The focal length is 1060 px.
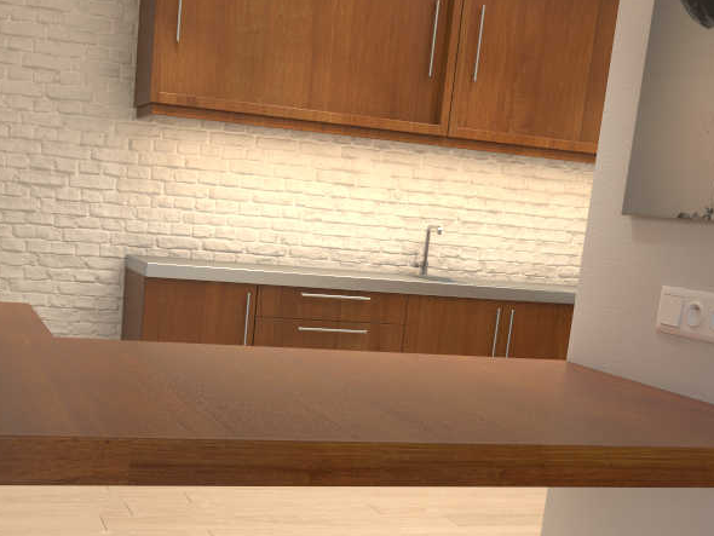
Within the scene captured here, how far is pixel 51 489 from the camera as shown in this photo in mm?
4283

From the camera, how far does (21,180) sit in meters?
5.65

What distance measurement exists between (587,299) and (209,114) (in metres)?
3.16

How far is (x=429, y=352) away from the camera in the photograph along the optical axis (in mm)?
5987

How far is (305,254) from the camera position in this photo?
630cm

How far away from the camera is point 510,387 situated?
7.62ft

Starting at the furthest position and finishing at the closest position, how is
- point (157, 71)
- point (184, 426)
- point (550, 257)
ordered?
point (550, 257) > point (157, 71) > point (184, 426)

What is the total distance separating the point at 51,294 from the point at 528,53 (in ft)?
9.77

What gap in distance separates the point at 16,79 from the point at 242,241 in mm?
1504

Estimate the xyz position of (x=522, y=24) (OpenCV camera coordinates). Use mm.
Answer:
(900, -1323, 6215)

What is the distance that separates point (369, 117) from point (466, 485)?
4.35m

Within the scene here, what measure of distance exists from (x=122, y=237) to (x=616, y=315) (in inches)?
146

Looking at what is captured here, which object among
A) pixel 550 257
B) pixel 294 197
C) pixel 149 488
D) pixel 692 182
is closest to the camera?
pixel 692 182

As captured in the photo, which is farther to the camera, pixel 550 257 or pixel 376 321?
pixel 550 257

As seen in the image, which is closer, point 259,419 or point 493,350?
point 259,419

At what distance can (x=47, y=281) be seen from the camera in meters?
5.74

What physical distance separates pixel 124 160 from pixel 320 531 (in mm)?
2645

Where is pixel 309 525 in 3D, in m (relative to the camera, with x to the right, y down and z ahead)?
(-0.19, 1.04, 4.18)

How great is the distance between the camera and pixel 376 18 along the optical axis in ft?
19.5

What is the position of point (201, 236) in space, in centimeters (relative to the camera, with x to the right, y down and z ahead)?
(-89, -18, 605)

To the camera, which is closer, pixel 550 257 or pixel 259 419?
pixel 259 419

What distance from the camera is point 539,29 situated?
20.5 ft

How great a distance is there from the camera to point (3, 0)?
5561mm
